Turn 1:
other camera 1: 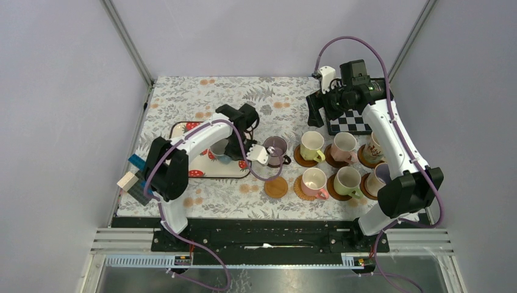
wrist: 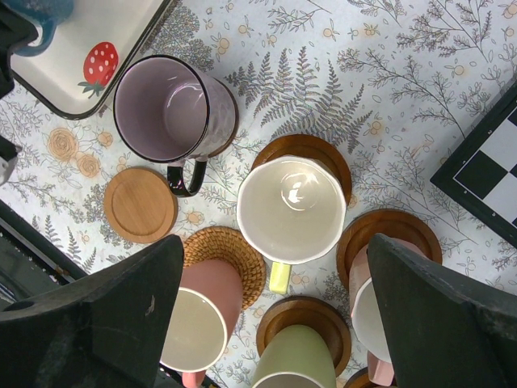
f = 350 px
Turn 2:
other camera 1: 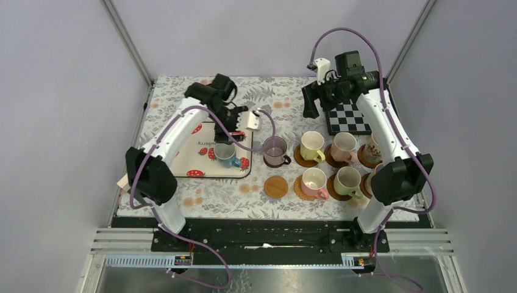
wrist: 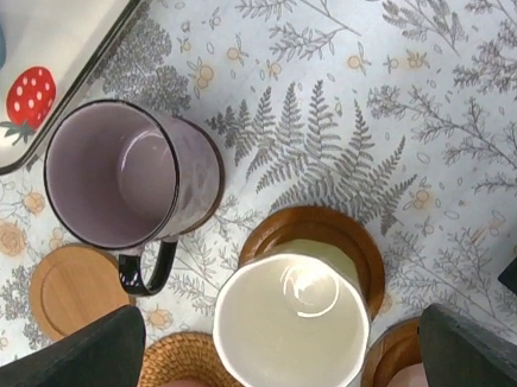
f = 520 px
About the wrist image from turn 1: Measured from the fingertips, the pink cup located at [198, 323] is 23 cm away.
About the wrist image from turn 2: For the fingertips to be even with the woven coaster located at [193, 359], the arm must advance 11 cm.
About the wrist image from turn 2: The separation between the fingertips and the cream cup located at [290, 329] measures 19 cm.
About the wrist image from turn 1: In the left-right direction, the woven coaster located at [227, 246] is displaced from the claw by 6 cm to the left.
